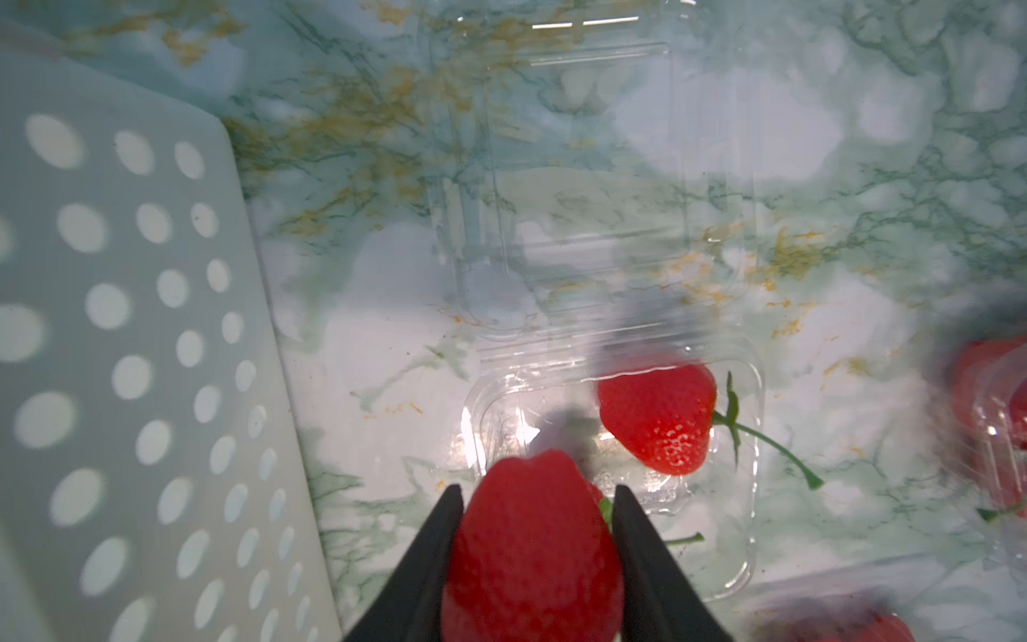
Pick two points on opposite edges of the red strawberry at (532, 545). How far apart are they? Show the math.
Real span ≈ 3.5 cm
Edge pixels: (453, 545), (614, 545)
Span in the image = 614 - 453 = 161 px
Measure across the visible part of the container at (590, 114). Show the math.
Real span ≈ 11.3 cm
Edge pixels: (460, 303), (740, 294)
Span in the image = √((740 - 460)² + (303 - 294)²) = 280 px
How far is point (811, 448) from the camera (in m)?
0.168
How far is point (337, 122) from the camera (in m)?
0.121
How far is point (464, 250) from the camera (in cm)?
13.5
